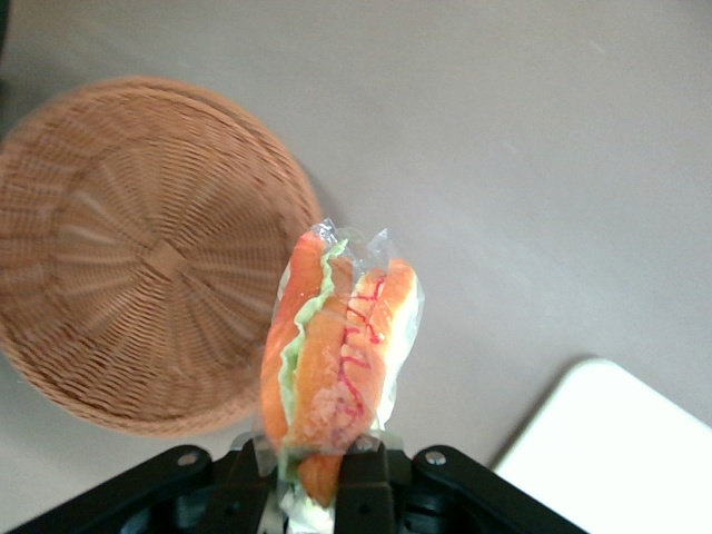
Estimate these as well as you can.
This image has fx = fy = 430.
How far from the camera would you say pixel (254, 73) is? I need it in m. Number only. 0.379
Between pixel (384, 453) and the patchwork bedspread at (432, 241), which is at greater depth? Not found
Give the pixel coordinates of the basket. (135, 250)
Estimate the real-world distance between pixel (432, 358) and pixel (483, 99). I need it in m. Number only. 0.240
